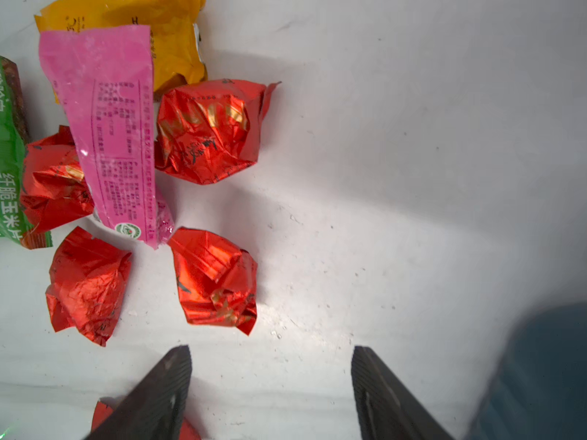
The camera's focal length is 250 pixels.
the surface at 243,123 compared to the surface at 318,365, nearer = surface at 243,123
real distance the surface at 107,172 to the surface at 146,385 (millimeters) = 99
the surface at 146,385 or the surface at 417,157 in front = surface at 146,385
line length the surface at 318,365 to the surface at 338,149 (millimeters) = 144
